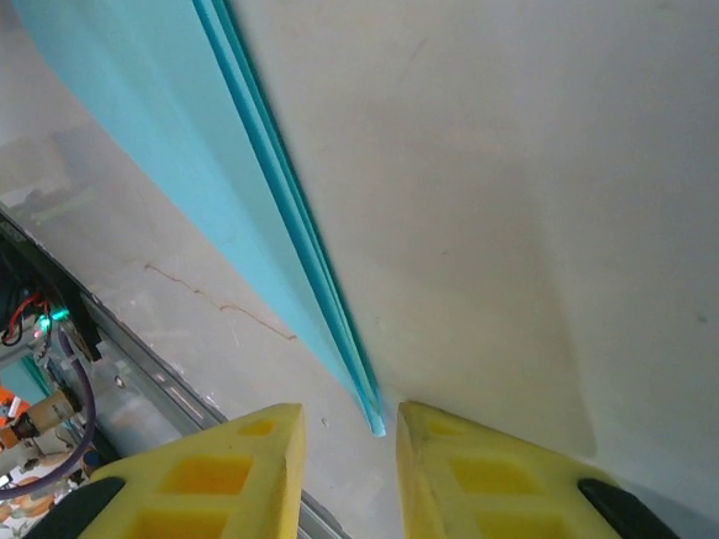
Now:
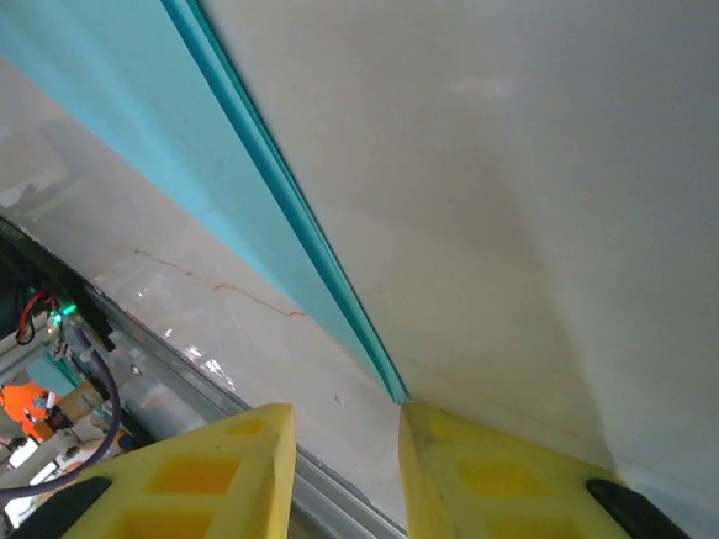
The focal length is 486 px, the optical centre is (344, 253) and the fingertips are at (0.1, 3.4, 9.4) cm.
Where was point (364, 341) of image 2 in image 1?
[351, 370]
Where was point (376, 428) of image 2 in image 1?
[355, 454]
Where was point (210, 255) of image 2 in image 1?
[220, 276]
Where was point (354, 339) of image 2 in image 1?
[343, 367]
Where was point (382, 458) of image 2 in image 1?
[359, 484]
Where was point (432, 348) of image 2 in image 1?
[415, 377]
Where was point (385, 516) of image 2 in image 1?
out of view
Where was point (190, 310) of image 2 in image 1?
[191, 326]
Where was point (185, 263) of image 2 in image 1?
[194, 281]
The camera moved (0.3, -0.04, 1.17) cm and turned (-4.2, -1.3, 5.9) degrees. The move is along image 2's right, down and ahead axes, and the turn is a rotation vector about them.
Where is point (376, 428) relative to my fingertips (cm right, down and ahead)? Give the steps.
In image 1: (355, 454)
Lens distortion: small
With the camera's turn undone = (355, 454) rotated by (4.2, 1.3, -5.9) degrees = (384, 411)
Parallax in y = 411 - 428 = -17 px
Pixels from centre = 411 - 253 = 158 px
Depth = (focal length * move down - pixels from centre * move ahead) / parallax = (486 * (-0.04) - 158 * 1.17) / (-17) = (-19.44 - 184.86) / (-17) = -204.3 / (-17) = 12.0 cm
Right of the camera = (x - centre x) * depth / focal length = (376 - 344) * 12.0 / 486 = 0.8 cm
Down from the camera = (y - centre y) * depth / focal length = (428 - 253) * 12.0 / 486 = 4.3 cm
From the fingertips = (right, down, depth) - fingertips = (0.8, 4.3, 12.0) - (0.1, 3.4, 9.4) = (0.7, 0.9, 2.6) cm
Between the fingers? no
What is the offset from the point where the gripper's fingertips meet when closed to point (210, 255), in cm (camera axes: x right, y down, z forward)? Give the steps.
In image 1: (220, 276)
Lens distortion: small
With the camera's turn undone = (220, 276) rotated by (4.2, 1.3, -5.9) degrees = (233, 252)
Parallax in x = 233 - 210 = 23 px
Pixels from centre = 233 - 344 = -111 px
Depth = (focal length * move right - pixels from centre * move ahead) / parallax = (486 * 0.3 - (-111) * 1.17) / 23 = (145.8 - (-129.87)) / 23 = 275.67 / 23 = 12.0 cm
Right of the camera = (x - centre x) * depth / focal length = (210 - 344) * 12.0 / 486 = -3.3 cm
Down from the camera = (y - centre y) * depth / focal length = (255 - 253) * 12.0 / 486 = 0.0 cm
From the fingertips = (right, down, depth) - fingertips = (-3.3, 0.0, 12.0) - (0.1, 3.4, 9.4) = (-3.4, -3.4, 2.6) cm
Between the fingers? no
